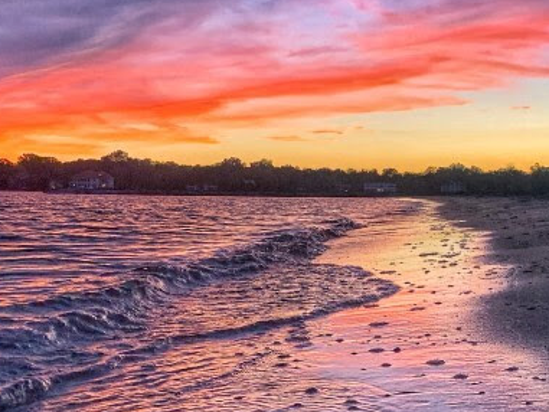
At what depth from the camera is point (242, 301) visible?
1319cm

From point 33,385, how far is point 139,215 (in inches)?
1817

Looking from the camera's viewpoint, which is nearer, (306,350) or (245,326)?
(306,350)

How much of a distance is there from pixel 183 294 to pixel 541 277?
6.76 meters

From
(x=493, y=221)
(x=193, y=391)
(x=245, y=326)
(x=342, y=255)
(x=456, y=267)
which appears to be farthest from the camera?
(x=493, y=221)

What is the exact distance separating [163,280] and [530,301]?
7.53m

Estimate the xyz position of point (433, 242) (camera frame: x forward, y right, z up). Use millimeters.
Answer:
(26100, 5465, -1282)

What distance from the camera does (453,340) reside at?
29.1ft

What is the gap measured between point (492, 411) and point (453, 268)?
11313mm

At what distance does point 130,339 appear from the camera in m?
9.88

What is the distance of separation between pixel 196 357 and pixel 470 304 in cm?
494

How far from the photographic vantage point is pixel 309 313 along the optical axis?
11.6m

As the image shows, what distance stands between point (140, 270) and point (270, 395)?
414 inches

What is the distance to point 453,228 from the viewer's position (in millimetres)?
35542

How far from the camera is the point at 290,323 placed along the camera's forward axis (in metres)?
10.8

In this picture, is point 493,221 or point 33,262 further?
point 493,221

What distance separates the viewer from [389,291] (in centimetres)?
1366

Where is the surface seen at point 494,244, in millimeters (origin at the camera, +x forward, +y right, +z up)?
(23894, 6925, -1215)

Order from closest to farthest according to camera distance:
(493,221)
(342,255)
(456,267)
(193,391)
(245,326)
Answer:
1. (193,391)
2. (245,326)
3. (456,267)
4. (342,255)
5. (493,221)

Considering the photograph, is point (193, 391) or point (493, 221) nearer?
point (193, 391)

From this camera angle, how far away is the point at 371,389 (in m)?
6.71

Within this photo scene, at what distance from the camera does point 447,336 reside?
917 centimetres

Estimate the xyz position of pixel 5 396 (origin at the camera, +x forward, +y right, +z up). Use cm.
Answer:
(678, -253, -179)
